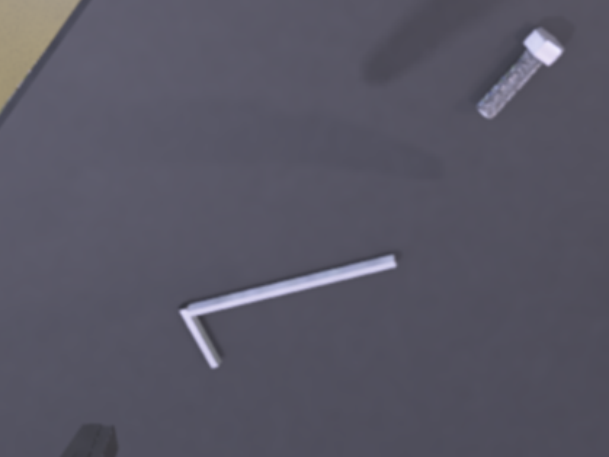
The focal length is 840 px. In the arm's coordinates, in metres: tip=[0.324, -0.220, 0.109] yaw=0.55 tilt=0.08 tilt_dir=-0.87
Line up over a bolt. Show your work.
Bolt: pixel (522, 70)
Going straight down, the gripper lands at: (375, 175)
Gap right in the image: about 0.034 m
Gap up in the image: about 0.033 m
Image right, in the arm's axes = (cos(yaw), sin(yaw)) = (cos(0.55), sin(0.55)) = (0.853, 0.523)
Image up, in the arm's axes = (-sin(yaw), cos(yaw)) = (-0.523, 0.853)
Move = gap right * image right + gap up * image up = 0.034 * (0.853, 0.523) + 0.033 * (-0.523, 0.853) = (0.012, 0.046) m
New position = tip + move = (0.324, -0.220) + (0.012, 0.046) = (0.336, -0.174) m
Length of the move = sqrt(0.012^2 + 0.046^2) = 0.048 m
Lined up before moving (within 0.02 m)? 0.048 >= 0.02, so no
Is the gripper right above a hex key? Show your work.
Hex key: pixel (271, 291)
Going straight down, the gripper lands at: (375, 175)
Gap right in the image: about -0.029 m
Gap up in the image: about -0.036 m
Image right, in the arm's axes = (cos(yaw), sin(yaw)) = (cos(0.55), sin(0.55)) = (0.853, 0.523)
Image up, in the arm's axes = (-sin(yaw), cos(yaw)) = (-0.523, 0.853)
Move = gap right * image right + gap up * image up = -0.029 * (0.853, 0.523) + (-0.036) * (-0.523, 0.853) = (-0.006, -0.046) m
New position = tip + move = (0.324, -0.220) + (-0.006, -0.046) = (0.318, -0.266) m
Length of the move = sqrt((-0.006)^2 + (-0.046)^2) = 0.046 m
Lined up (within 0.02 m)? 0.046 >= 0.02, so no
